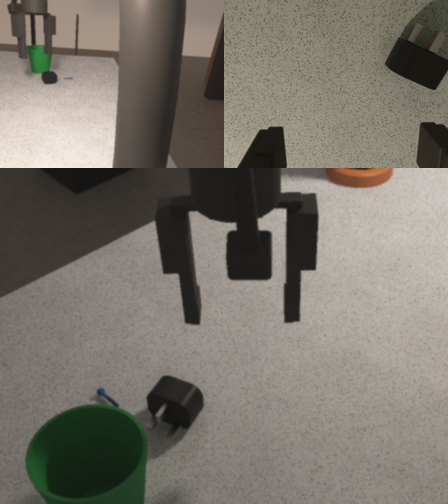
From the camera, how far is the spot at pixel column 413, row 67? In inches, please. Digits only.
7.0
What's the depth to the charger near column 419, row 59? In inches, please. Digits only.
6.9
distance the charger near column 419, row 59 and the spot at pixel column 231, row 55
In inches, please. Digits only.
6.4
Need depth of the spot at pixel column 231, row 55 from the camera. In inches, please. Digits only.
8.1
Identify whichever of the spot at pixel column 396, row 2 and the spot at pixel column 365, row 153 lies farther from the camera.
spot at pixel column 365, row 153
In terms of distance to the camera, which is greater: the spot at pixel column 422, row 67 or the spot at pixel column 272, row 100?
spot at pixel column 272, row 100
